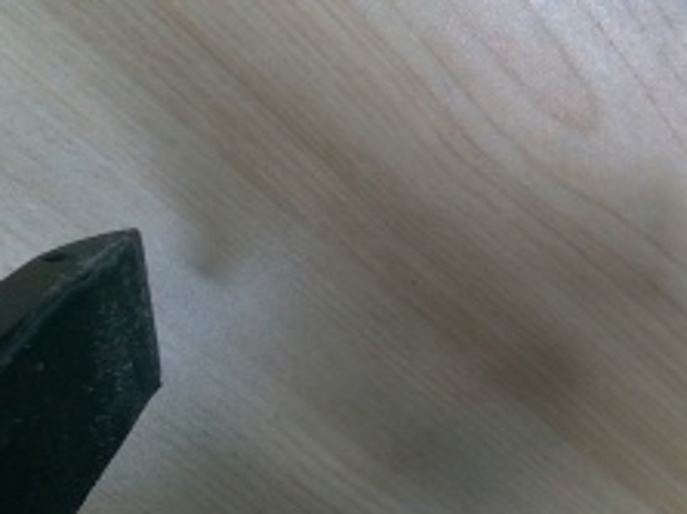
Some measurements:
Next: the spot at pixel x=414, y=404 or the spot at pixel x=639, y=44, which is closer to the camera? spot at pixel x=639, y=44
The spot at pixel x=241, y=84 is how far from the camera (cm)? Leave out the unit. 10.3
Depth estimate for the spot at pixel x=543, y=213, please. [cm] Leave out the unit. 10.7
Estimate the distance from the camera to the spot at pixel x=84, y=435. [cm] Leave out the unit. 7.7
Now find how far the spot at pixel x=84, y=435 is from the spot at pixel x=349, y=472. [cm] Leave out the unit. 5.8
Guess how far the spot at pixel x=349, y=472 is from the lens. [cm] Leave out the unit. 12.4
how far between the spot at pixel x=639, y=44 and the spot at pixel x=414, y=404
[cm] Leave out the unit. 7.1
